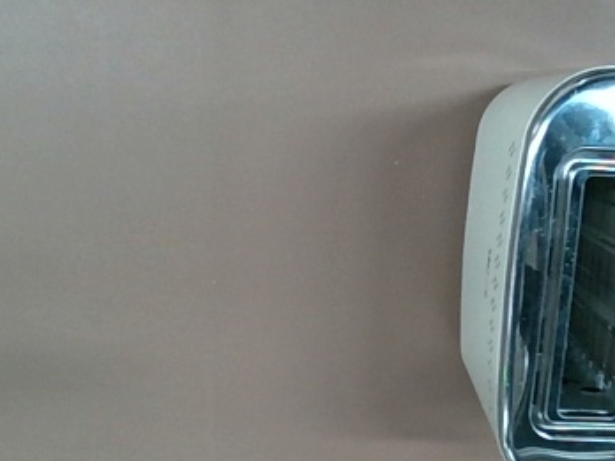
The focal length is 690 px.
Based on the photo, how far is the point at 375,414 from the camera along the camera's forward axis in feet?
1.88

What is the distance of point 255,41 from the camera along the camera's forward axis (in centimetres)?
52.8

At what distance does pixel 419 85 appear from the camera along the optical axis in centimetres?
52.5

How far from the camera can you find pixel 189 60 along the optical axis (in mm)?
534

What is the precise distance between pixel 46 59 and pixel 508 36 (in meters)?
0.35

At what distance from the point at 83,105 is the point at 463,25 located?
29.5 centimetres

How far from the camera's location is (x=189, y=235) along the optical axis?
0.56m

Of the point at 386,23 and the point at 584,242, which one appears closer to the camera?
the point at 584,242

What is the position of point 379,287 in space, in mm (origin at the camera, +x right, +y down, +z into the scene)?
(59, 46, 554)

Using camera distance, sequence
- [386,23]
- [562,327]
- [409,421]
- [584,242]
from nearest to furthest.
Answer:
[562,327], [584,242], [386,23], [409,421]

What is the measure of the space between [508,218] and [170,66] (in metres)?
0.29

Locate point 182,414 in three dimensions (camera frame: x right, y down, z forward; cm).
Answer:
(-10.6, 15.7, 58.3)

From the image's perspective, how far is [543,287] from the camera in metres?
0.37

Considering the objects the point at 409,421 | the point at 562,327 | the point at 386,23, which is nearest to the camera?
the point at 562,327

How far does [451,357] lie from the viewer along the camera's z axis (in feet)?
1.83

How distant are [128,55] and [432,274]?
0.29 metres

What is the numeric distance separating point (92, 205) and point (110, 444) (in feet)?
0.68

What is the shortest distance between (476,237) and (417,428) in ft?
0.62

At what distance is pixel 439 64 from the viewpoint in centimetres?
52.1

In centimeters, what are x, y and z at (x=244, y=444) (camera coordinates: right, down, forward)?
(-5.4, 18.5, 58.5)

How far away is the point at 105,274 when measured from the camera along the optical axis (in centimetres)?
56.6

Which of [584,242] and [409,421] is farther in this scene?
[409,421]
